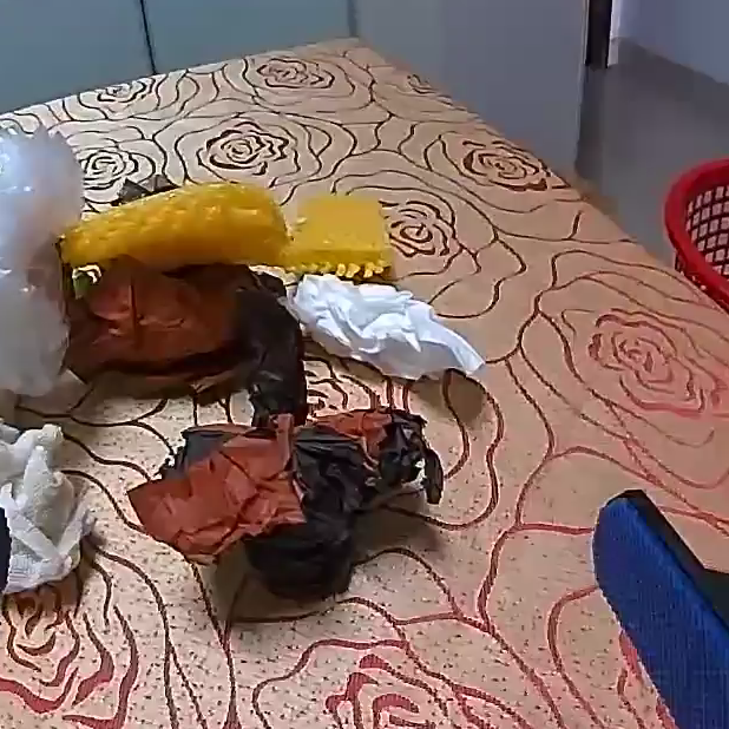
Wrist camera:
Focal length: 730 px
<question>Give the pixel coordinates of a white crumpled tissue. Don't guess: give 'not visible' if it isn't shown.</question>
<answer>(379, 327)</answer>
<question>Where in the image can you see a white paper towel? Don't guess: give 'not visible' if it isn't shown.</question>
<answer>(38, 509)</answer>
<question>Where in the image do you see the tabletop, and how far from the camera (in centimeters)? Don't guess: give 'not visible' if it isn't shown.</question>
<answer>(531, 697), 18.3 centimetres</answer>
